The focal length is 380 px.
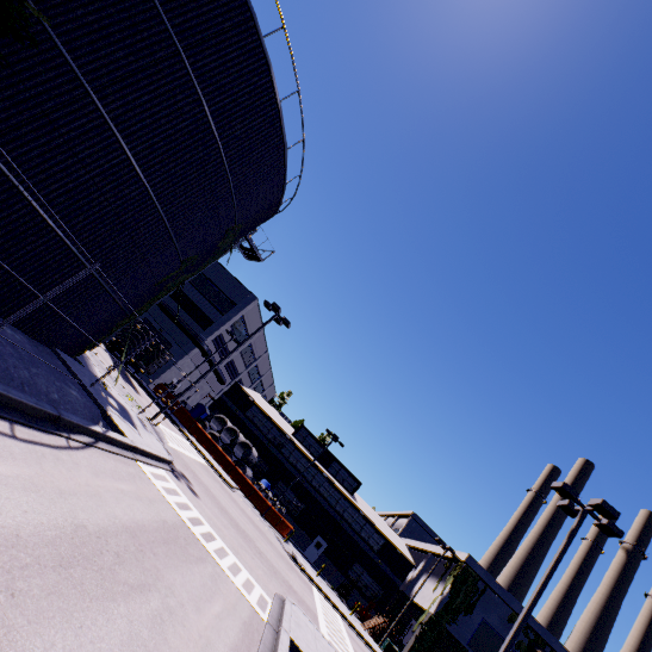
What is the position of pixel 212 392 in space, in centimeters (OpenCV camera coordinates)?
(-1615, 956, 5385)

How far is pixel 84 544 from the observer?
6103 mm

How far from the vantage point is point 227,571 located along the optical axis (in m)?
11.9

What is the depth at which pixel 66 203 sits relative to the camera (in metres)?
11.5

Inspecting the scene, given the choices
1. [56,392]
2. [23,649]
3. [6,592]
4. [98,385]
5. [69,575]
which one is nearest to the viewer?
[23,649]

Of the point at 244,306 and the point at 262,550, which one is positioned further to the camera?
the point at 244,306

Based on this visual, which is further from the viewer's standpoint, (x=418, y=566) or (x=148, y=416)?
(x=418, y=566)

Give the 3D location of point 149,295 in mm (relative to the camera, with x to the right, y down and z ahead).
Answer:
(-8001, -1371, 17207)

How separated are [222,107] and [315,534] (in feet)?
146

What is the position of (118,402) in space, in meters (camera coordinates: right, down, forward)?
(-9.33, 3.45, 17.00)

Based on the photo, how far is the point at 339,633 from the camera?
69.6 ft

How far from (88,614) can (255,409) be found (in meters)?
44.5

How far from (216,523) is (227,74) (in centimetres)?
1733

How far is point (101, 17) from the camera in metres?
10.6

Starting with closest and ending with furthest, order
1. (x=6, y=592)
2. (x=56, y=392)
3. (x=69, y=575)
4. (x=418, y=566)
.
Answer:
(x=6, y=592), (x=69, y=575), (x=56, y=392), (x=418, y=566)

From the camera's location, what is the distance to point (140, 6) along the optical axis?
11080mm

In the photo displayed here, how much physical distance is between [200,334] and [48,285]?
3008cm

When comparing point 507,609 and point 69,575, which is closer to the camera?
point 69,575

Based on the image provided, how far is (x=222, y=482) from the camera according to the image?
3070 cm

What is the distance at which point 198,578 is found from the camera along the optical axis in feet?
30.3

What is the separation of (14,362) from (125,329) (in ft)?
94.2

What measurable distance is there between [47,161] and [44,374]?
610 centimetres

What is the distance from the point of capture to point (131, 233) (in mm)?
13540
